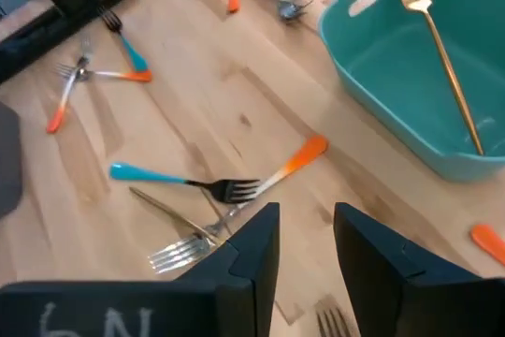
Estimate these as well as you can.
### Which way should the teal handle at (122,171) slide to reach the farther side edge of the photo, right or left?
(A) right (B) left
(A)

### Seen through the front of a slide of this image, which side holds the teal handle, left or right?
(A) left (B) right
(A)

